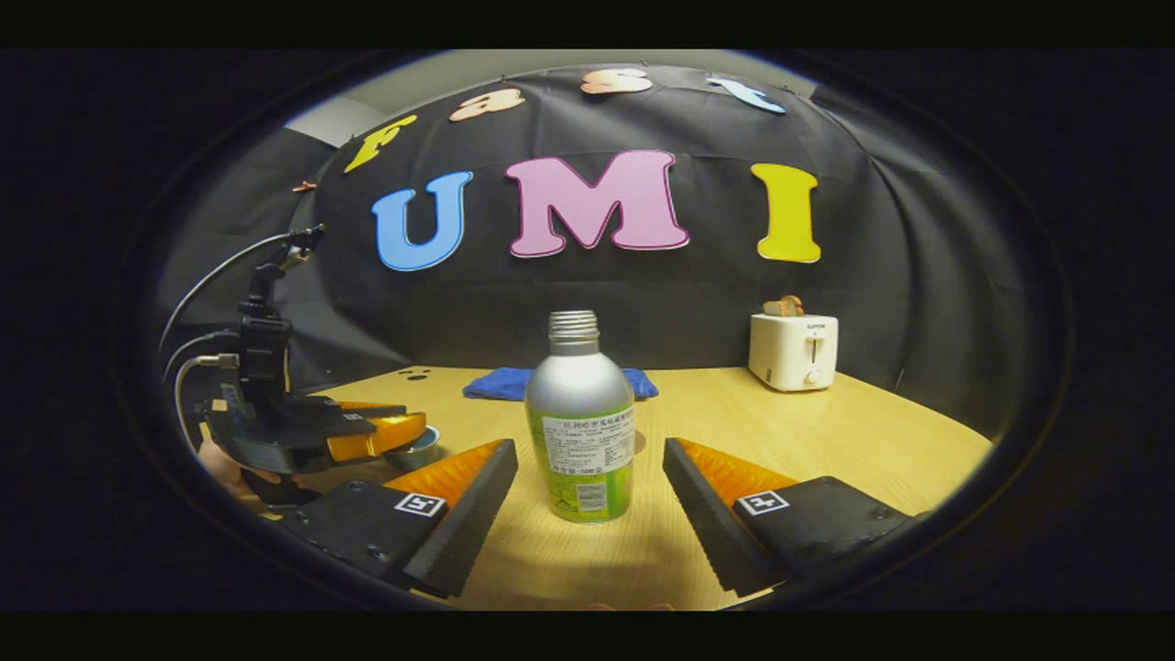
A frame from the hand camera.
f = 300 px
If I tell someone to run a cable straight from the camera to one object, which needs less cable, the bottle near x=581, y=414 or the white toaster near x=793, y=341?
the bottle

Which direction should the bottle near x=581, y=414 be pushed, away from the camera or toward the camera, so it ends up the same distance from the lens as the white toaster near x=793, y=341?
away from the camera

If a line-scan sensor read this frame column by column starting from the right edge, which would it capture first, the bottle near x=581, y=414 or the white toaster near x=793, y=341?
the white toaster

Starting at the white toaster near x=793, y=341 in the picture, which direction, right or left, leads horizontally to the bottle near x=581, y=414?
left

